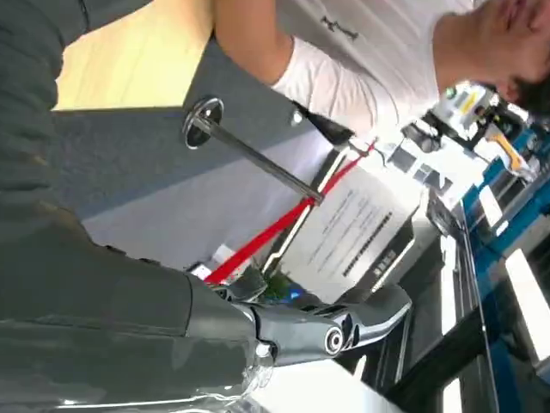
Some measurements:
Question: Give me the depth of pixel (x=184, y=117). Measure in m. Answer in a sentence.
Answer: Measured from the camera, pixel (x=184, y=117) is 1.932 meters away.

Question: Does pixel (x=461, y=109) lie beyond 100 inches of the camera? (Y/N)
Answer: N

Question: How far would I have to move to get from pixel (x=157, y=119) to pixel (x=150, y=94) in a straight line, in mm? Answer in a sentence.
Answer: In the real scene, pixel (x=157, y=119) and pixel (x=150, y=94) are separated by 1295 millimeters, point to point.

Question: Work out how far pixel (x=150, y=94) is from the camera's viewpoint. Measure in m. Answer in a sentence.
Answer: The camera sees pixel (x=150, y=94) at a depth of 0.531 meters.

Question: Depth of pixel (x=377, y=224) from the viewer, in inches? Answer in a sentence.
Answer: The range from the camera to pixel (x=377, y=224) is 219.0 inches.

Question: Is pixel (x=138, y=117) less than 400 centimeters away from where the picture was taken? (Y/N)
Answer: Y

